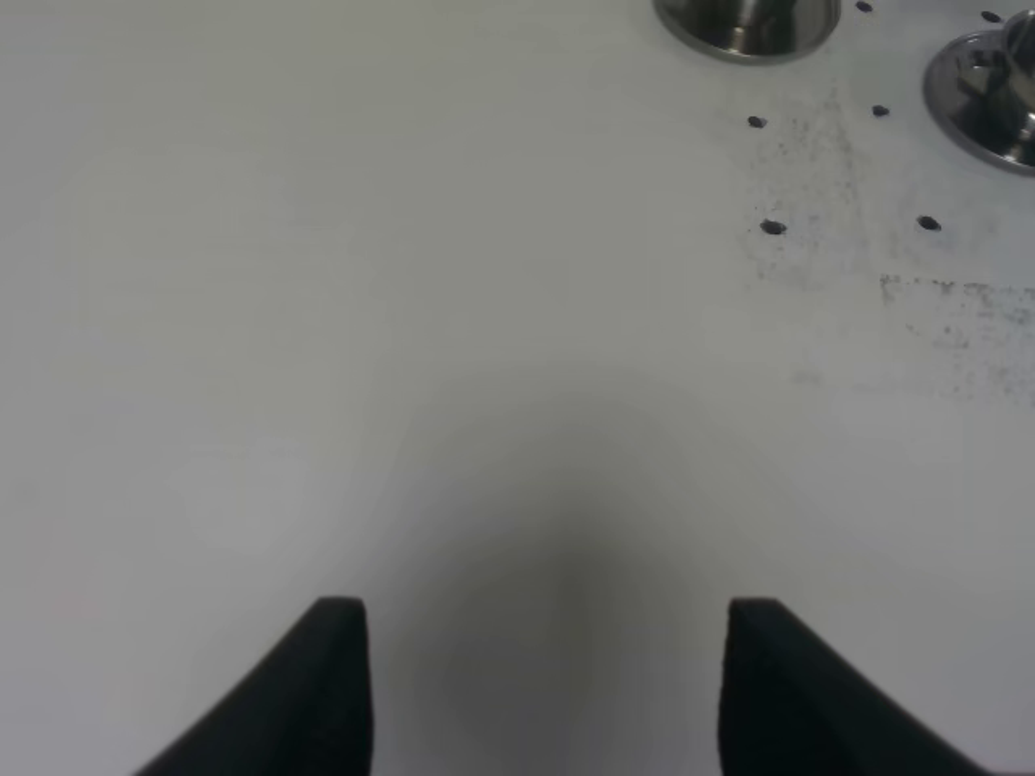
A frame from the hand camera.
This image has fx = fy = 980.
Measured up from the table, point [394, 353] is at 0 millimetres.
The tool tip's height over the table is 179 millimetres.
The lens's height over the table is 298 millimetres.
